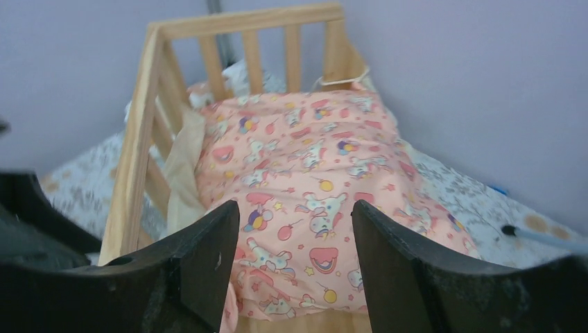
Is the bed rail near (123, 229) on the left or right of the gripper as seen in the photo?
left
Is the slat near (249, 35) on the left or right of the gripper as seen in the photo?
left
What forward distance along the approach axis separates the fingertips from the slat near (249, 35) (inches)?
15.9
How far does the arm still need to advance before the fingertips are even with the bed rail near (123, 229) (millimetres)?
35
